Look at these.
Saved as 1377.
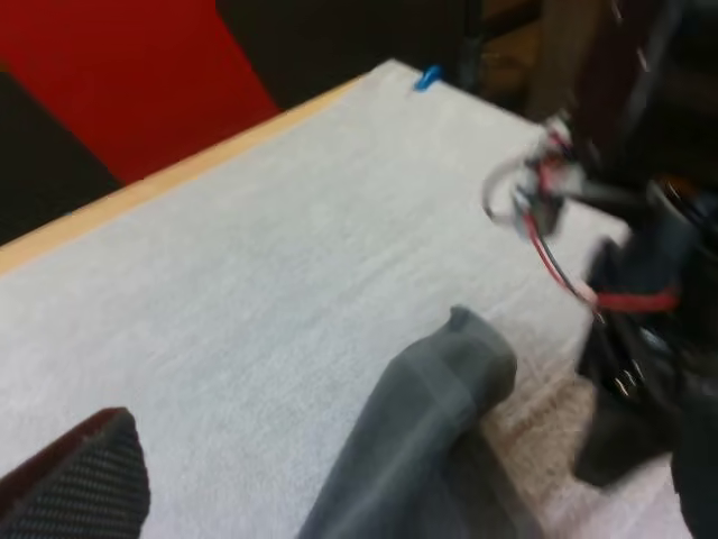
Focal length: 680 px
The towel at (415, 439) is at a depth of 435 mm.
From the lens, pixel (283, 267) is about 615 mm away.
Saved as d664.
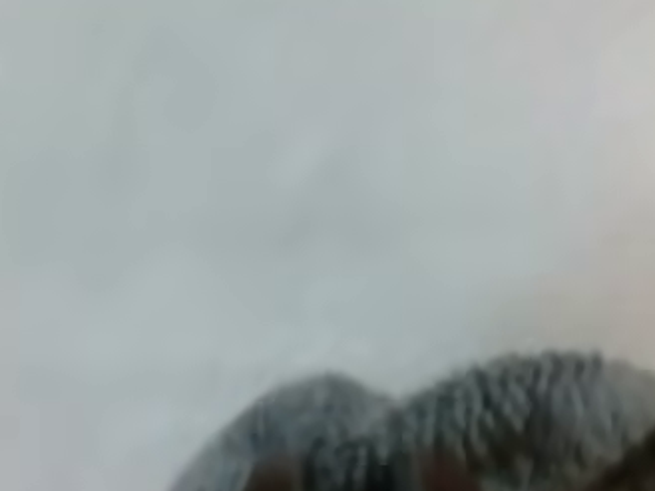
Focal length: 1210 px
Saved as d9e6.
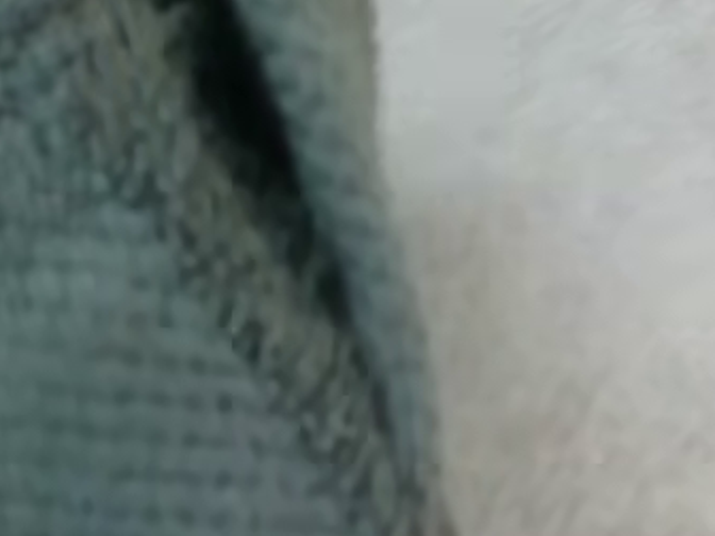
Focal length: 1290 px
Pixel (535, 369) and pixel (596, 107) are 64 mm apart.
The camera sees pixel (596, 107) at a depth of 315 mm.
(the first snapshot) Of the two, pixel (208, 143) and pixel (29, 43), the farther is pixel (208, 143).
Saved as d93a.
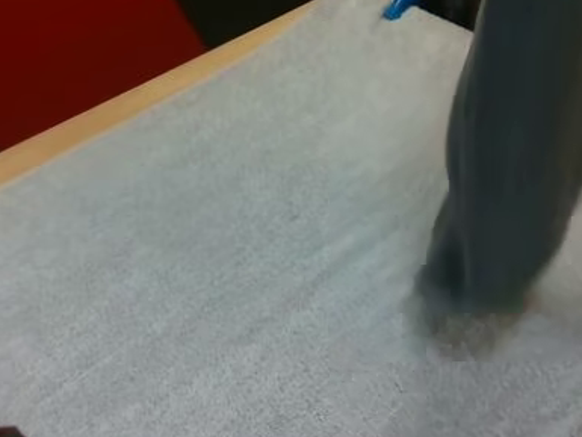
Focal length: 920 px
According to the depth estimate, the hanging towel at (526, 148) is 417 mm from the camera.
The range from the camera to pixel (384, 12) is 832 mm.
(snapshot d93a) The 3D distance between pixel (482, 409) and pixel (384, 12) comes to 431 mm.
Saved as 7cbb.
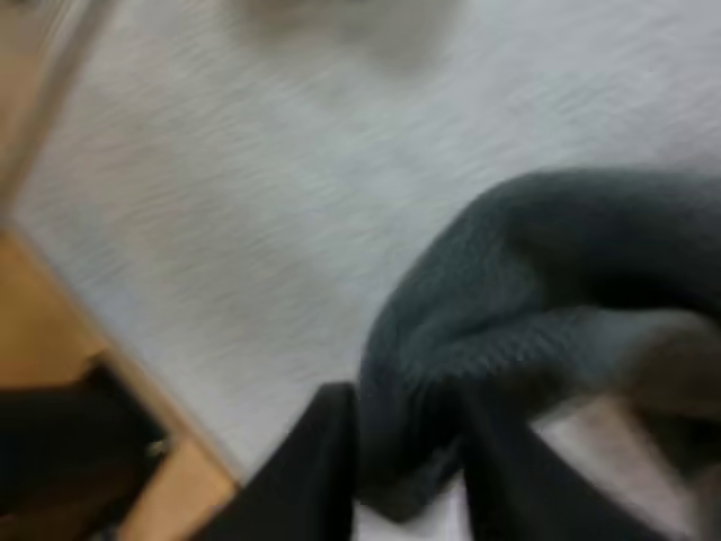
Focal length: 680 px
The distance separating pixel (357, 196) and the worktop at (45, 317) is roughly 239 mm.
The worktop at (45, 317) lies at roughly 447 mm from the camera.
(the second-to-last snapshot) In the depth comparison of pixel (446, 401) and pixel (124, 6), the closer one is pixel (446, 401).
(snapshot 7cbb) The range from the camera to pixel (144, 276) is 407 mm.
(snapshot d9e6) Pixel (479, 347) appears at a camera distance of 302 mm.
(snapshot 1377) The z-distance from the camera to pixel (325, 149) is 738 mm.
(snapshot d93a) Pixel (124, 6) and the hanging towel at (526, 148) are 687 mm apart.
